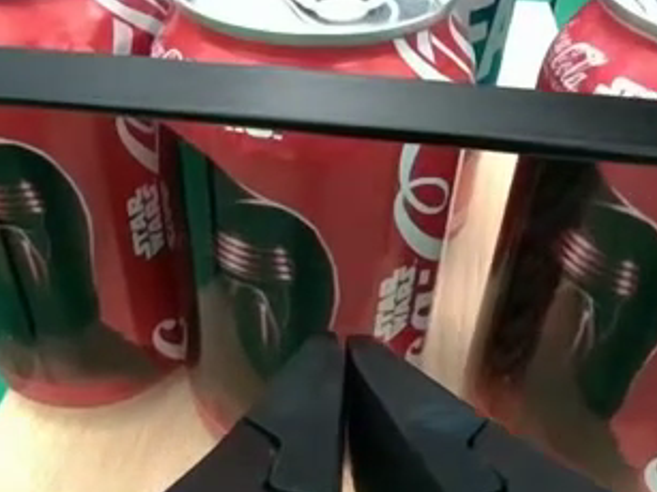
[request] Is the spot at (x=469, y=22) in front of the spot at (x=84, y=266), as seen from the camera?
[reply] no
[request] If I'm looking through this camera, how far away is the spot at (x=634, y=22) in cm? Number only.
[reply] 11.4
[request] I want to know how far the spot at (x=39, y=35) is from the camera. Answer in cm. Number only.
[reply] 13.3
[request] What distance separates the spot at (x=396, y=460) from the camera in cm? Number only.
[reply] 7.5
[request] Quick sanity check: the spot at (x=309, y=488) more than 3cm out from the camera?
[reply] yes
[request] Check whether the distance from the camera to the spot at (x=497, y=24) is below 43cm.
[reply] yes
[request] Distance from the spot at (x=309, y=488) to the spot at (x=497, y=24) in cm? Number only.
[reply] 18.2
